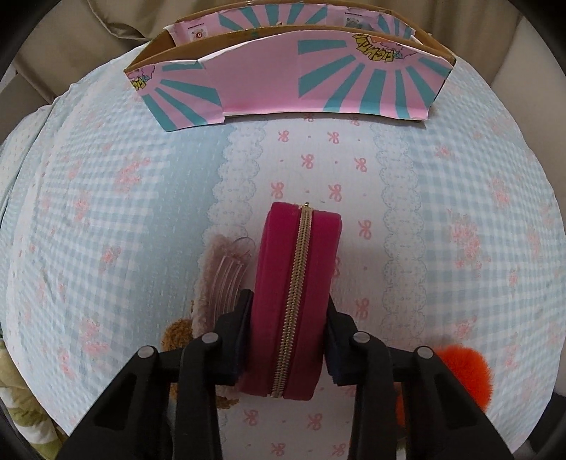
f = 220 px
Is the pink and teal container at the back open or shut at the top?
Open
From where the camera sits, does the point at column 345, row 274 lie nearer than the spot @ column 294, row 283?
No
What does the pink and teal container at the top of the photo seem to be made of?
Cardboard or paper
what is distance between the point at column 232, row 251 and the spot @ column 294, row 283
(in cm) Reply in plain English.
It comes to 8.0 centimetres.
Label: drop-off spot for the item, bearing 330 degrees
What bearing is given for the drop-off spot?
330 degrees
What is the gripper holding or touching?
It appears to be holding a dark pink, long object with a gold zip between its black fingers.
